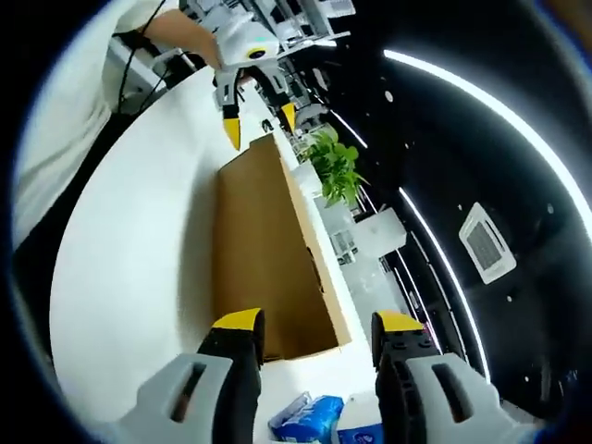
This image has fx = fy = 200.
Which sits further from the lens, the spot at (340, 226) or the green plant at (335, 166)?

the spot at (340, 226)

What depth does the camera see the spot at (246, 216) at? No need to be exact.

Roughly 20 cm from the viewpoint.

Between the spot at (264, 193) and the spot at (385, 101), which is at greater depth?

The spot at (385, 101) is further.

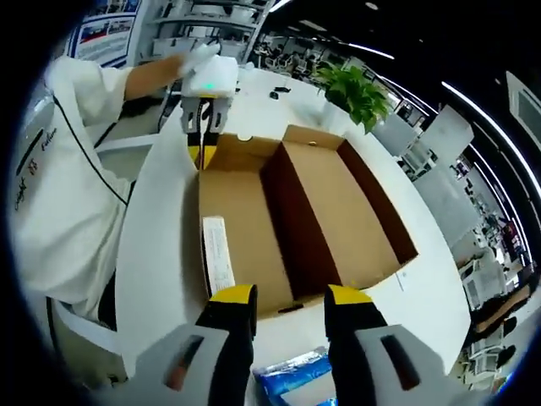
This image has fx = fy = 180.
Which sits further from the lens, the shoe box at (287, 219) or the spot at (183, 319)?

the shoe box at (287, 219)

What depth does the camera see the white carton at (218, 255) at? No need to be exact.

Roughly 19 cm from the viewpoint.

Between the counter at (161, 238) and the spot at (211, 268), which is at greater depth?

The counter at (161, 238) is further.

